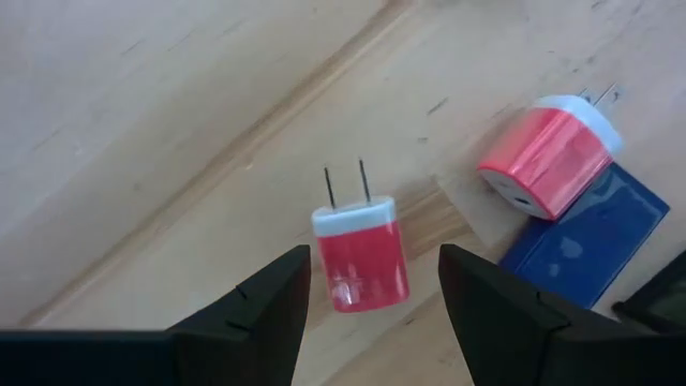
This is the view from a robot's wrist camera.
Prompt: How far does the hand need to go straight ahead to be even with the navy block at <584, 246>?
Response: Around 0.013 m to go.

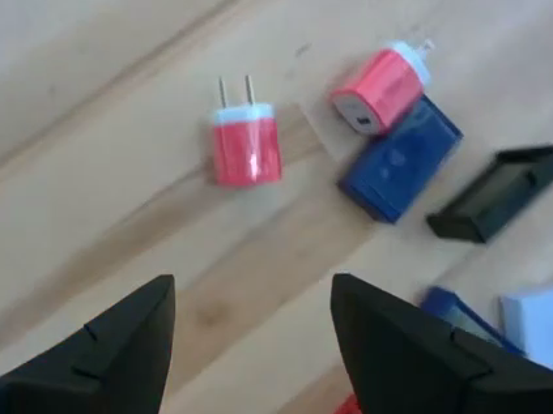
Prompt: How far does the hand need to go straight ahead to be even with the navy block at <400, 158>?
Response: Around 0.108 m to go.

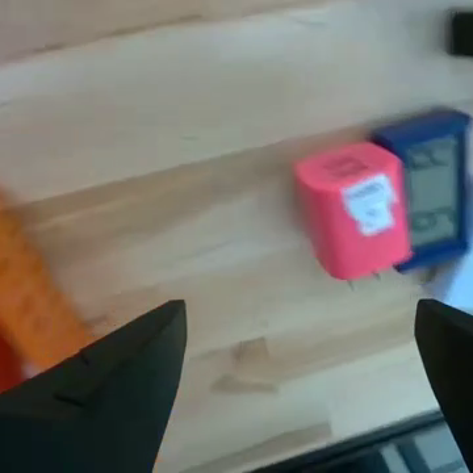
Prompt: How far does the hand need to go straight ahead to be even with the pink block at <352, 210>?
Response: Around 0.040 m to go.

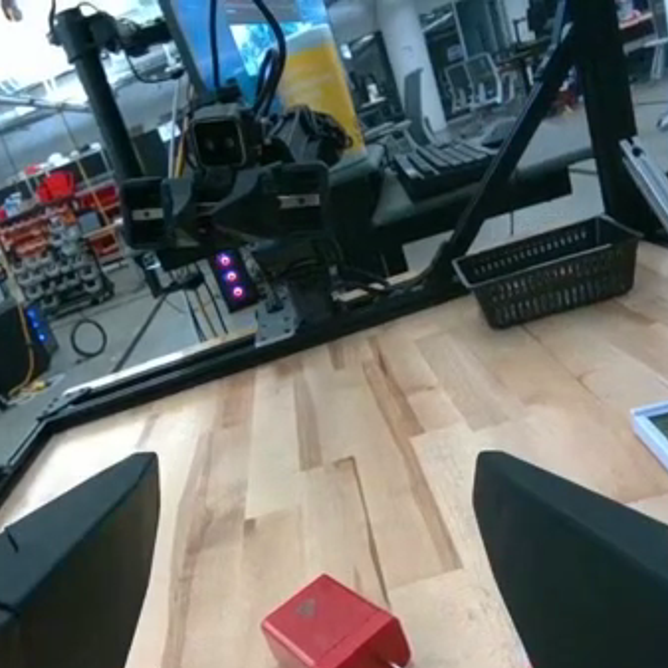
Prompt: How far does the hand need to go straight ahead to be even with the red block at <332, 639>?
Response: Around 0.133 m to go.

